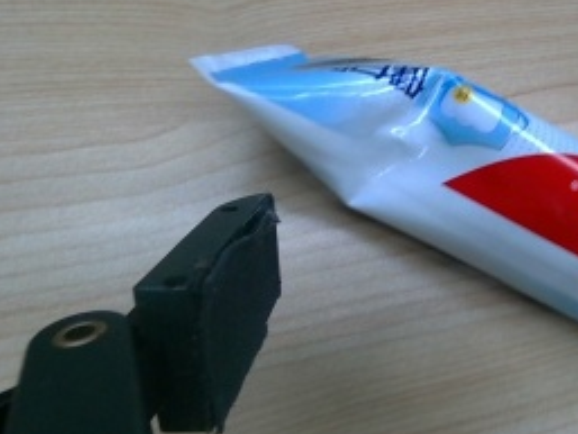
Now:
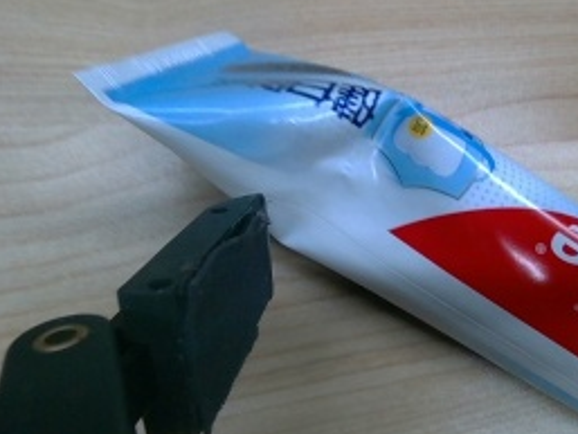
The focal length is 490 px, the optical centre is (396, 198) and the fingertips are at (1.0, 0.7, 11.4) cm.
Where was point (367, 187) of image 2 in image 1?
[420, 148]
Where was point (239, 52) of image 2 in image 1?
[302, 58]
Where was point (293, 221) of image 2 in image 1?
[357, 184]
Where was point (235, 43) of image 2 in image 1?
[297, 52]
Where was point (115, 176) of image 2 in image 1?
[205, 162]
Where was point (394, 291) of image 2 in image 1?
[451, 239]
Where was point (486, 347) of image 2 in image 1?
[531, 280]
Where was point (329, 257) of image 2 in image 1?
[392, 214]
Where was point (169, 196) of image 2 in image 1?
[250, 176]
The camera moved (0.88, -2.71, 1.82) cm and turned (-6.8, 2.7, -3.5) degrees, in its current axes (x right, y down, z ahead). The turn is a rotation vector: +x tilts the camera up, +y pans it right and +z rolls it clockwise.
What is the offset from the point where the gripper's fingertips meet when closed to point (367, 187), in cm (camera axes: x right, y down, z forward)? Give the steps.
In image 1: (420, 148)
Lens distortion: small
Without the rotation = (420, 148) rotated by (6.8, -2.7, 3.5) degrees = (402, 89)
Shift in y = 89 - 187 = -98 px
Pixels from centre = 89 - 198 = -109 px
Depth = (focal length · move down - pixels from centre · move ahead) / shift = (490 · (-2.71) - (-109) · 1.82) / (-98) = (-1327.9 - (-198.38)) / (-98) = -1129.52 / (-98) = 11.5 cm
Right of the camera = (x - centre x) · depth / focal length = (367 - 396) · 11.5 / 490 = -0.7 cm
Down from the camera = (y - centre y) · depth / focal length = (187 - 198) · 11.5 / 490 = -0.3 cm
Offset = (right, down, depth) - fingertips = (-0.7, -0.3, 11.5) - (1.0, 0.7, 11.4) = (-1.7, -1.0, 0.1) cm
Between the fingers? yes
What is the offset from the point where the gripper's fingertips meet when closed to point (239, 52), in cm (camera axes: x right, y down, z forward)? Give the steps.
In image 1: (302, 58)
Lens distortion: small
Without the rotation = (302, 58) rotated by (6.8, -2.7, 3.5) degrees = (284, -16)
Shift in y = -16 - 52 = -68 px
Pixels from centre = -16 - 198 = -214 px
Depth = (focal length · move down - pixels from centre · move ahead) / shift = (490 · (-2.71) - (-214) · 1.82) / (-68) = (-1327.9 - (-389.48)) / (-68) = -938.42 / (-68) = 13.8 cm
Right of the camera = (x - centre x) · depth / focal length = (239 - 396) · 13.8 / 490 = -4.4 cm
Down from the camera = (y - centre y) · depth / focal length = (52 - 198) · 13.8 / 490 = -4.1 cm
Offset = (right, down, depth) - fingertips = (-4.4, -4.1, 13.8) - (1.0, 0.7, 11.4) = (-5.4, -4.8, 2.4) cm
Between the fingers? no
